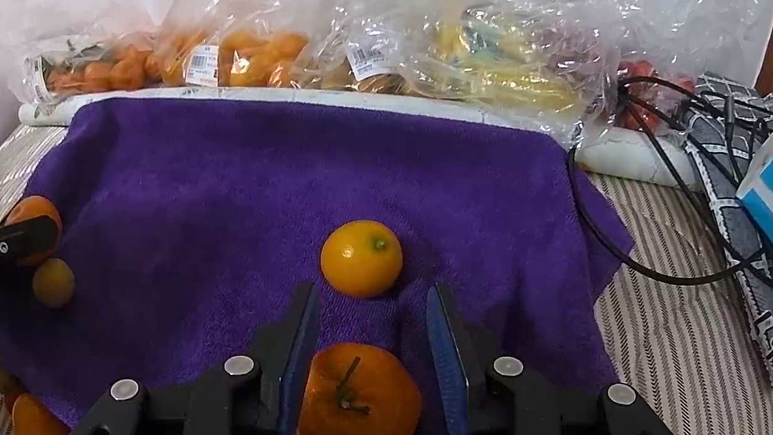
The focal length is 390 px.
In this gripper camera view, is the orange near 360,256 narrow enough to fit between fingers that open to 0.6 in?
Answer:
No.
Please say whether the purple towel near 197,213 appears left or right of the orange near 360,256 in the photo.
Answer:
left
